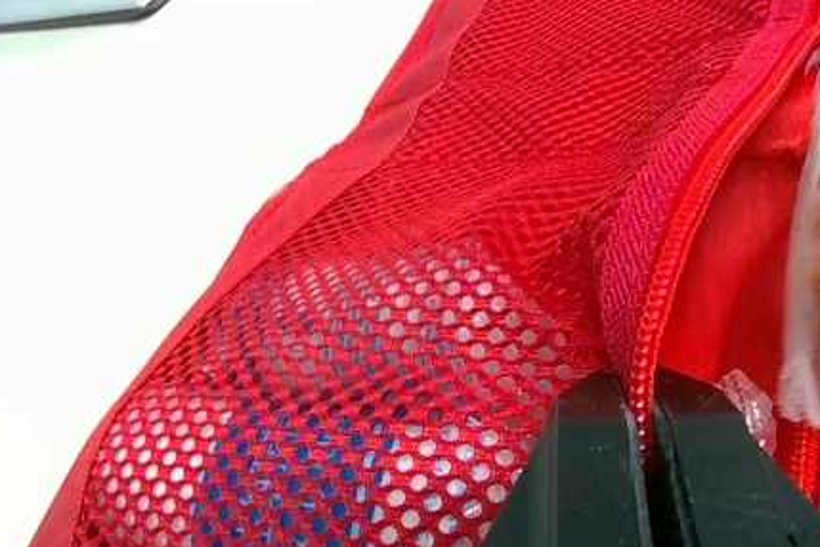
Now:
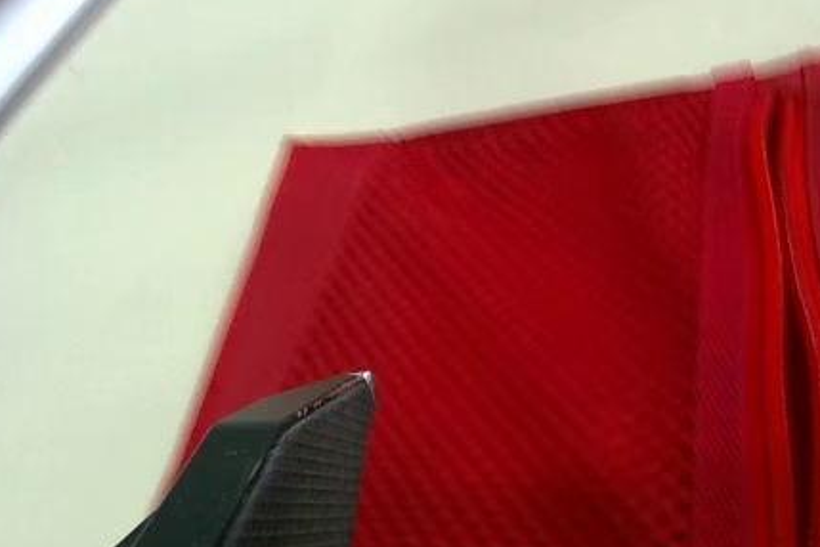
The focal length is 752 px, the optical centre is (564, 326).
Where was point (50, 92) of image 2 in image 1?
out of view
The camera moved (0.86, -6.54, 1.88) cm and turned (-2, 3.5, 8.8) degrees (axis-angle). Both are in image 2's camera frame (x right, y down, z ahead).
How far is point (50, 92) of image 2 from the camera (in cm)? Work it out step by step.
Same point in image 1: out of view, so can't triangulate
Depth ~ 38.0 cm
